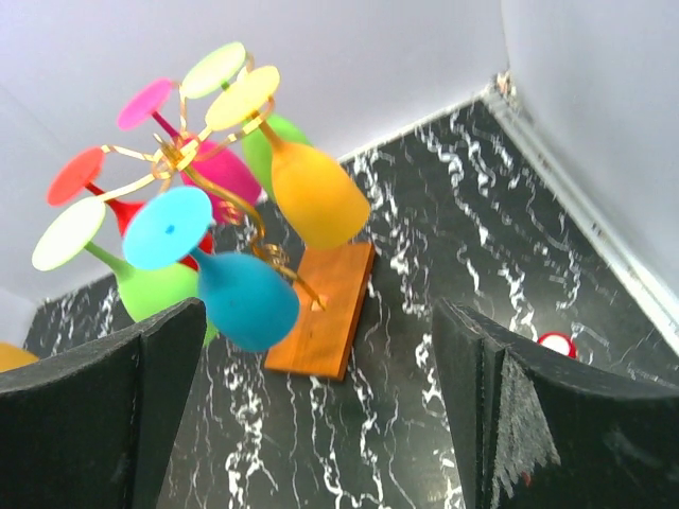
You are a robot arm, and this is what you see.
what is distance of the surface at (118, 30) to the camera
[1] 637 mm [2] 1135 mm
1
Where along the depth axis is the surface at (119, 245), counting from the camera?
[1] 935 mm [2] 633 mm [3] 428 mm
1
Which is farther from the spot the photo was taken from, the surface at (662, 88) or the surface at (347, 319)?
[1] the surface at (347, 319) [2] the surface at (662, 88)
1
